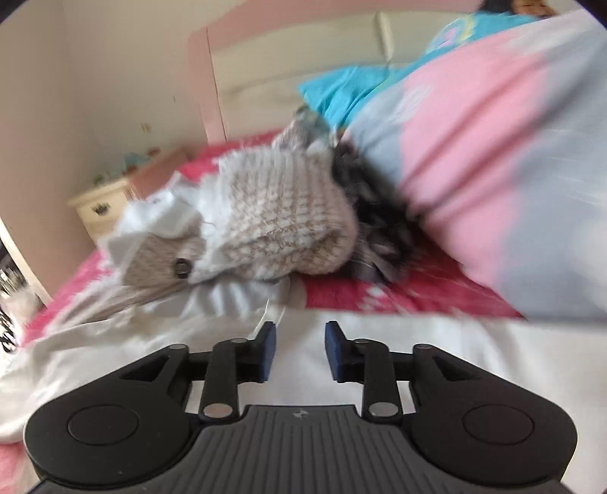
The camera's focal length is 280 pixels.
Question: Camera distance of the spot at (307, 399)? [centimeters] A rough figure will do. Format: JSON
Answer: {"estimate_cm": 20}

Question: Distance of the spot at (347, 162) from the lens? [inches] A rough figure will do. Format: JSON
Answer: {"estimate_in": 13}

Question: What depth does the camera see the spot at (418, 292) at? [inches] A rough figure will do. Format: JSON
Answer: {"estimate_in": 11}

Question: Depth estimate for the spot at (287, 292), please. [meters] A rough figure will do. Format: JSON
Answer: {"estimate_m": 0.30}

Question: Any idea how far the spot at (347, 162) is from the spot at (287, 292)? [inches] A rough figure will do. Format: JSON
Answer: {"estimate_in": 7}

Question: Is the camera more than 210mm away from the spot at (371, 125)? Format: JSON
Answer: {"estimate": true}

